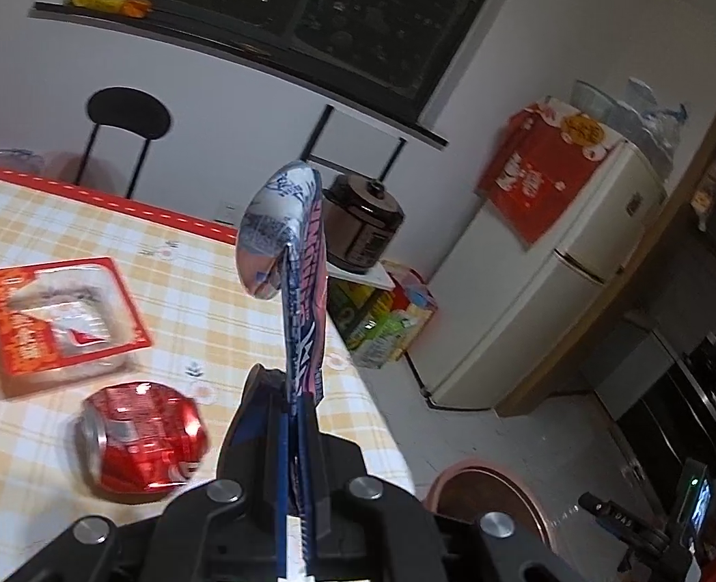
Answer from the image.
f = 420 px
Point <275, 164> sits 4.9ft from the camera.
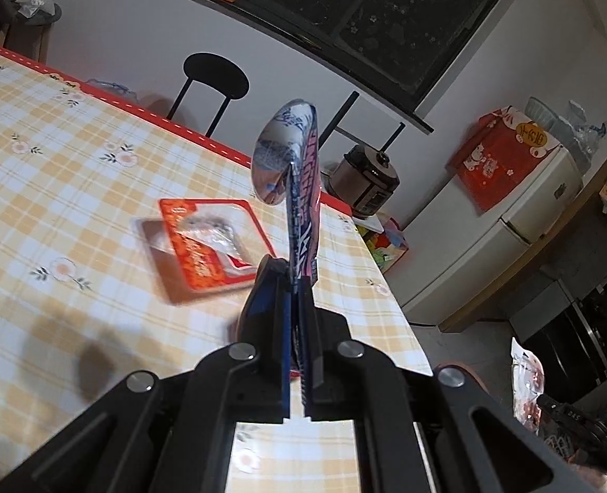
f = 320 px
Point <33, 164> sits 1.0ft from the camera.
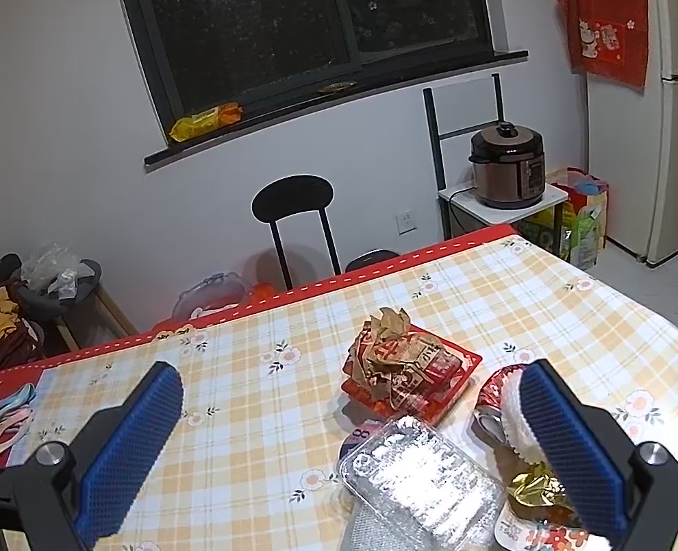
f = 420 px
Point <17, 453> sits 1.9ft from the camera.
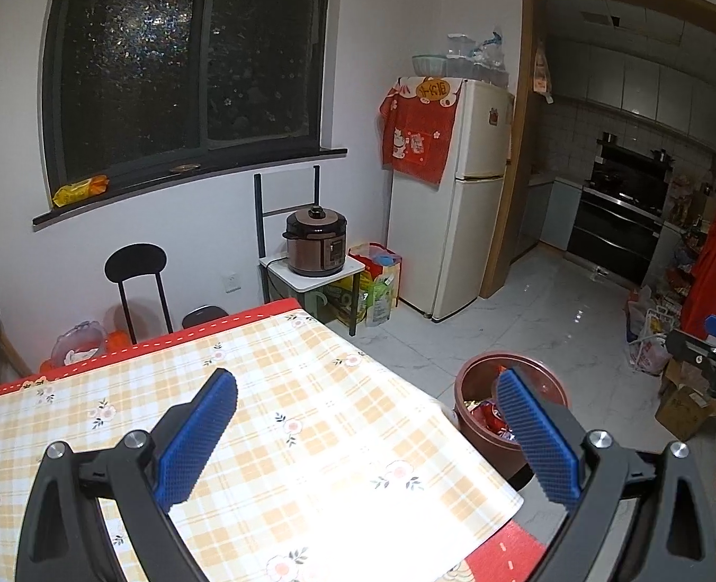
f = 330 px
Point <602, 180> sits 8.3ft from the camera.
